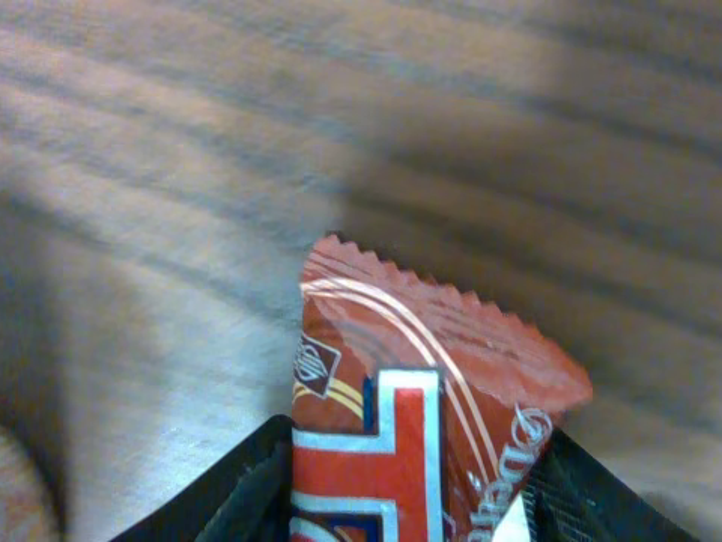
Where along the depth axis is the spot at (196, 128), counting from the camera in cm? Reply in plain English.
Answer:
I'd estimate 9.2 centimeters.
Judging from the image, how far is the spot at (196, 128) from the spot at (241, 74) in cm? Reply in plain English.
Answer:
Best guess: 1.3 centimeters.
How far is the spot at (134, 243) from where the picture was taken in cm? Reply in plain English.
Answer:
About 9.9 centimeters from the camera.
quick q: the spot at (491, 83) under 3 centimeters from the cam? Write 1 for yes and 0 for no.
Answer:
0
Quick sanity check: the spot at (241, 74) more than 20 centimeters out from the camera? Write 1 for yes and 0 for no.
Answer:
0
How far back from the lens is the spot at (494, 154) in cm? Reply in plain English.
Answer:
Roughly 8.3 centimeters.
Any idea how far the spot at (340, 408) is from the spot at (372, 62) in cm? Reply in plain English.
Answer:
Around 5.7 centimeters, point to point.
